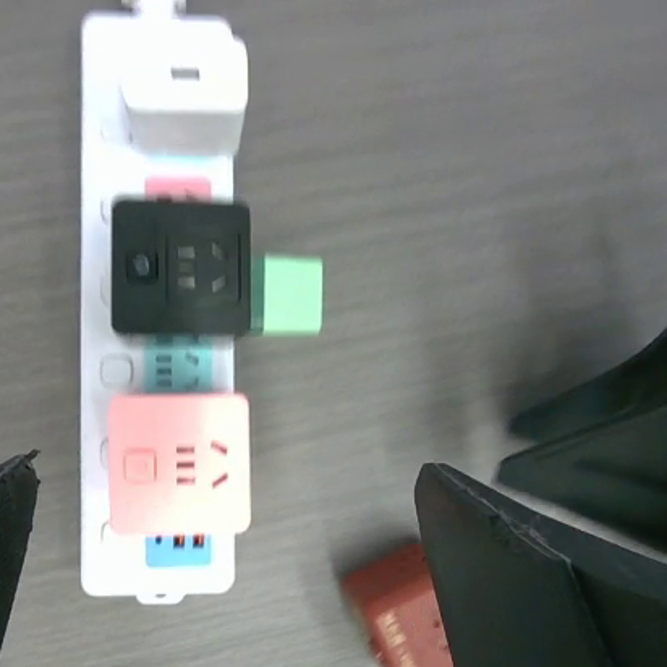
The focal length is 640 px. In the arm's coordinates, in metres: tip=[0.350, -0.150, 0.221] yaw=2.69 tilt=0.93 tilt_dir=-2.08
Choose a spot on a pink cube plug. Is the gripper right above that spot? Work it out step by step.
Pink cube plug: at (180, 462)
Going straight down, the gripper lands at: (212, 449)
Error right in the image ≈ -0.014 m
Error up in the image ≈ -0.006 m
Image right, in the arm's axes = (cos(yaw), sin(yaw)) = (cos(2.69), sin(2.69)) = (-0.900, 0.436)
Image up, in the arm's axes = (-sin(yaw), cos(yaw)) = (-0.436, -0.900)
Move = error right × image right + error up × image up = -0.014 × (-0.900, 0.436) + (-0.006) × (-0.436, -0.900) = (0.015, -0.001) m
New position = tip + move = (0.350, -0.150) + (0.015, -0.001) = (0.365, -0.151) m
Distance to move = √(0.015² + (-0.001)²) = 0.015 m
Lined up (within 0.02 m)? 0.015 < 0.02, so yes
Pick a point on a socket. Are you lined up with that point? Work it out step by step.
Socket: at (107, 559)
Going straight down, the gripper lands at: (212, 449)
Error right in the image ≈ -0.051 m
Error up in the image ≈ -0.057 m
Image right, in the arm's axes = (cos(yaw), sin(yaw)) = (cos(2.69), sin(2.69)) = (-0.900, 0.436)
Image up, in the arm's axes = (-sin(yaw), cos(yaw)) = (-0.436, -0.900)
Move = error right × image right + error up × image up = -0.051 × (-0.900, 0.436) + (-0.057) × (-0.436, -0.900) = (0.071, 0.029) m
New position = tip + move = (0.350, -0.150) + (0.071, 0.029) = (0.421, -0.121) m
Distance to move = √(0.071² + 0.029²) = 0.077 m
Lined up (within 0.02 m)? 0.077 ≥ 0.02, so no
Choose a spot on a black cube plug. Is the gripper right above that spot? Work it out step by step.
Black cube plug: at (182, 269)
Going straight down, the gripper lands at: (212, 449)
Error right in the image ≈ -0.013 m
Error up in the image ≈ 0.076 m
Image right, in the arm's axes = (cos(yaw), sin(yaw)) = (cos(2.69), sin(2.69)) = (-0.900, 0.436)
Image up, in the arm's axes = (-sin(yaw), cos(yaw)) = (-0.436, -0.900)
Move = error right × image right + error up × image up = -0.013 × (-0.900, 0.436) + 0.076 × (-0.436, -0.900) = (-0.021, -0.074) m
New position = tip + move = (0.350, -0.150) + (-0.021, -0.074) = (0.329, -0.224) m
Distance to move = √((-0.021)² + (-0.074)²) = 0.077 m
Lined up (within 0.02 m)? 0.077 ≥ 0.02, so no
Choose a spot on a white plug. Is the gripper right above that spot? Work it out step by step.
White plug: at (188, 99)
Going straight down, the gripper lands at: (212, 449)
Error right in the image ≈ -0.011 m
Error up in the image ≈ 0.150 m
Image right, in the arm's axes = (cos(yaw), sin(yaw)) = (cos(2.69), sin(2.69)) = (-0.900, 0.436)
Image up, in the arm's axes = (-sin(yaw), cos(yaw)) = (-0.436, -0.900)
Move = error right × image right + error up × image up = -0.011 × (-0.900, 0.436) + 0.150 × (-0.436, -0.900) = (-0.056, -0.140) m
New position = tip + move = (0.350, -0.150) + (-0.056, -0.140) = (0.294, -0.290) m
Distance to move = √((-0.056)² + (-0.140)²) = 0.151 m
Lined up (within 0.02 m)? 0.151 ≥ 0.02, so no
